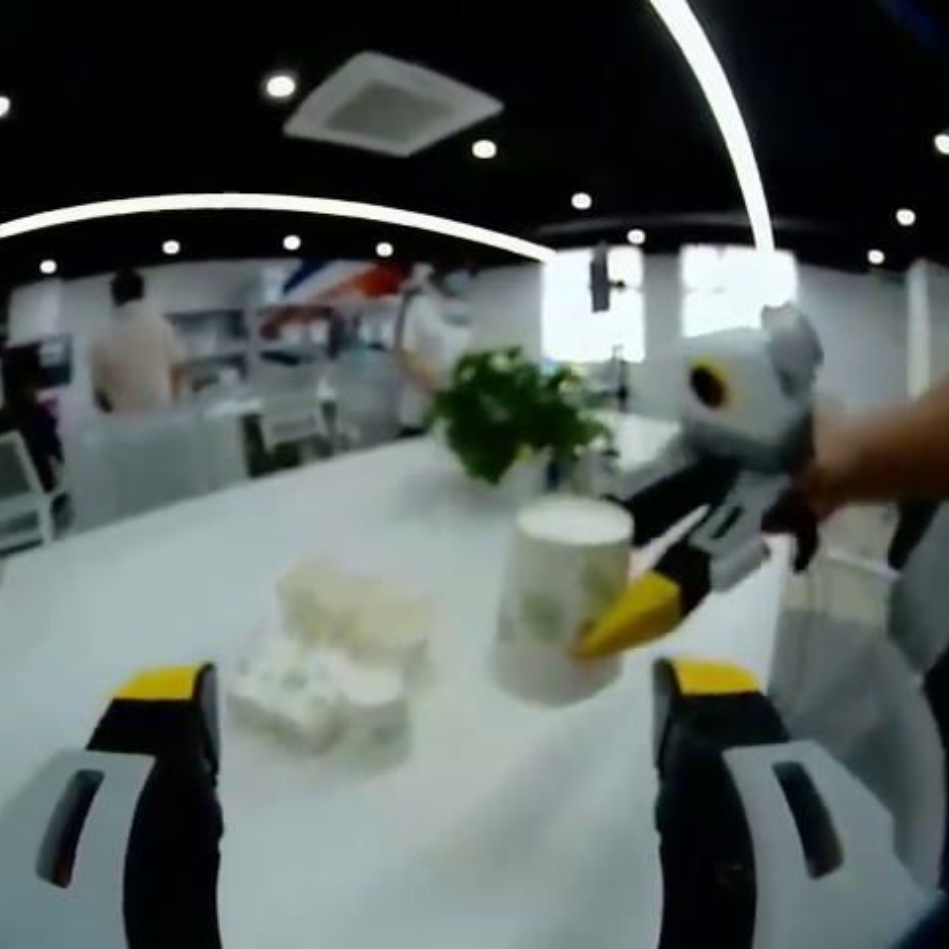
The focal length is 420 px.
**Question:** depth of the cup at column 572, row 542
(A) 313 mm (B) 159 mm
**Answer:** B

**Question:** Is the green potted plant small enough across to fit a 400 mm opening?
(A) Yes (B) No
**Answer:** A

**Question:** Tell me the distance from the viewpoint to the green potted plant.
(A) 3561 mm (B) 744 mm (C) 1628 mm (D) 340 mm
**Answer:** B

